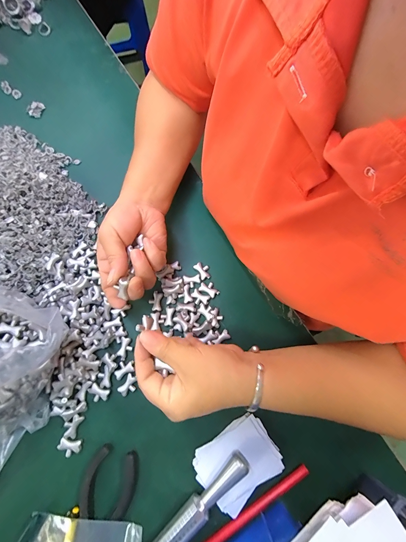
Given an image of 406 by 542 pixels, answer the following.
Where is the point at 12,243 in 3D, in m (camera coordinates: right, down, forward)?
(-0.234, -0.034, 0.293)

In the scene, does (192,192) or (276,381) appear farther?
(192,192)

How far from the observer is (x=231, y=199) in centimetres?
24.4

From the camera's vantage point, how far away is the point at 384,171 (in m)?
0.120

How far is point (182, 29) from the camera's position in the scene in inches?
8.35

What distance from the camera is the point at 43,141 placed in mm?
369

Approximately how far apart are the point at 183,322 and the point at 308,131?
227 mm

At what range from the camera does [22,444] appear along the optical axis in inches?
10.36

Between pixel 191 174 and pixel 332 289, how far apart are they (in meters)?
0.259

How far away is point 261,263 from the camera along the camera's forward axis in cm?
24.5

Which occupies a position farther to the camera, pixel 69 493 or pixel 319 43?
pixel 69 493

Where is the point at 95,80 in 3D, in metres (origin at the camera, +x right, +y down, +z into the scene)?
(-0.184, -0.326, 0.408)

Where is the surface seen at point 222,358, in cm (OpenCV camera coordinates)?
(1.7, 7.6, 21.0)

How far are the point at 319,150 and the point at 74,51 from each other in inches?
19.91

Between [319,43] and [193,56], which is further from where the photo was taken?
[193,56]

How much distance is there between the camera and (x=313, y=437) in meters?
0.298

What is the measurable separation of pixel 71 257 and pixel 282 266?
0.267 m

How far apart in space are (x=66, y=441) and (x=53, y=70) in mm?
555

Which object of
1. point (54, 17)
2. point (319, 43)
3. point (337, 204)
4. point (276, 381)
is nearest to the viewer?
point (319, 43)

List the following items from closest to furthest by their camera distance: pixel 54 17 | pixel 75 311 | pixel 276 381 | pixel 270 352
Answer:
1. pixel 276 381
2. pixel 270 352
3. pixel 75 311
4. pixel 54 17

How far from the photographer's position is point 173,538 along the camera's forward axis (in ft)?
0.747

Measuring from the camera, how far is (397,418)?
0.205m

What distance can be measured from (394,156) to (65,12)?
24.52 inches
